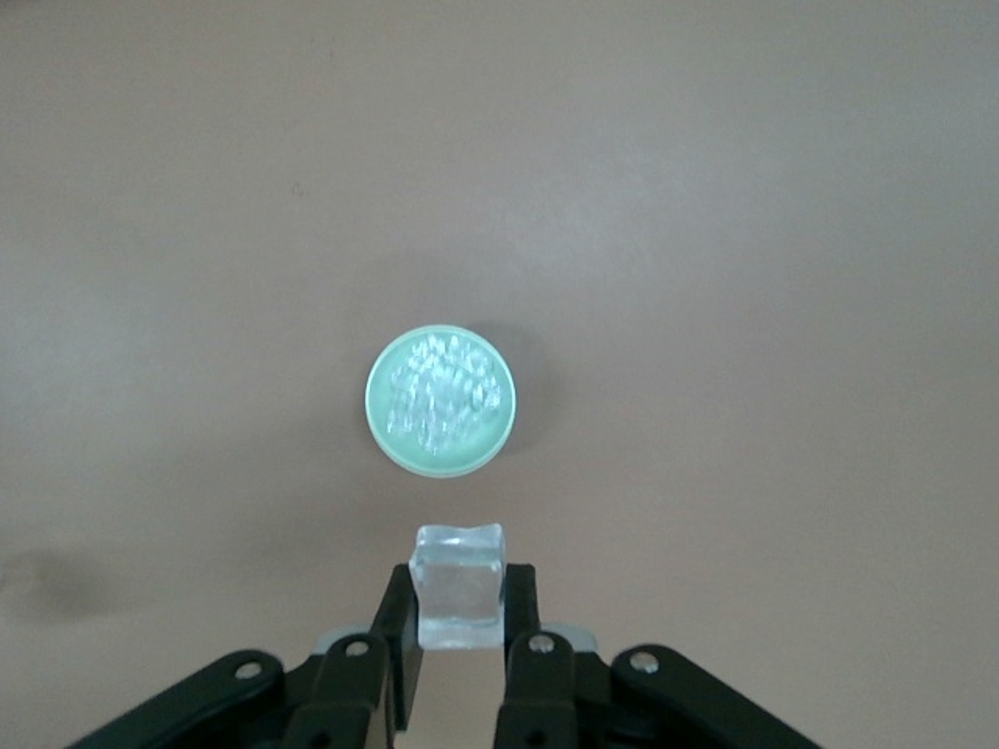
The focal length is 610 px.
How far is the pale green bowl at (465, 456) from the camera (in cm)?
56.2
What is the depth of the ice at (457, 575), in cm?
14.7
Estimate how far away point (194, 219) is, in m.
0.571
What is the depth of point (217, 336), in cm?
58.5
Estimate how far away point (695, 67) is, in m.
0.551
